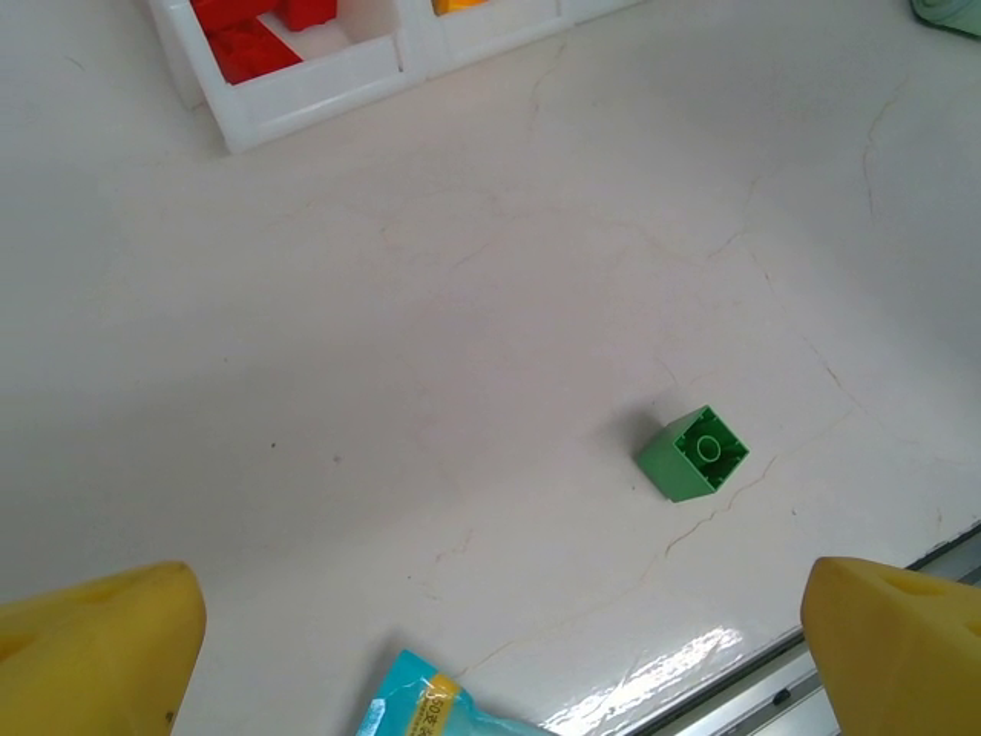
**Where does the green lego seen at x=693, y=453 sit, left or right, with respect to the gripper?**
right

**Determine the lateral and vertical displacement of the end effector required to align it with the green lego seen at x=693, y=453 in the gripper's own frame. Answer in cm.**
right by 9 cm; down by 9 cm

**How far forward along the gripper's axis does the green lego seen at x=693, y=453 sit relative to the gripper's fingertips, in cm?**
18 cm

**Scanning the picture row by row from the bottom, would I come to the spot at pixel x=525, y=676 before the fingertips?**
yes

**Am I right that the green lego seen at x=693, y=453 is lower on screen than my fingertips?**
no

